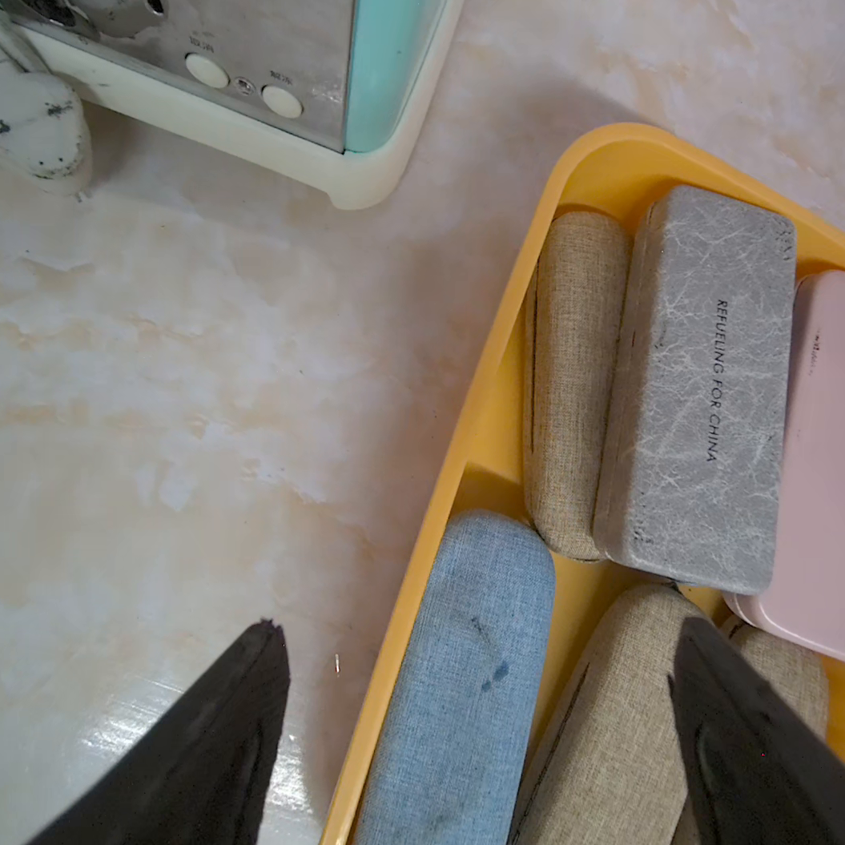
<question>Looking down from my wrist, is the marbled grey case located at (702, 363) off to my left?</question>
<answer>No.</answer>
<question>Find how much the yellow tray located at (617, 169) is above or below the end effector axis, per the wrist camera.</question>
<answer>The yellow tray located at (617, 169) is 4.7 centimetres up.</answer>
<question>Should the end effector go left or right so it's aligned with the yellow tray located at (617, 169)?</question>
<answer>Looks like right.</answer>
<question>What's the approach distance from the fingertips to the yellow tray located at (617, 169)?</question>
<answer>About 19.8 centimetres.</answer>
<question>How far in front of the tool tip does the marbled grey case located at (702, 363) sit along the tool axis, ignoring sideways offset?</question>
<answer>About 13.8 centimetres along the axis.</answer>
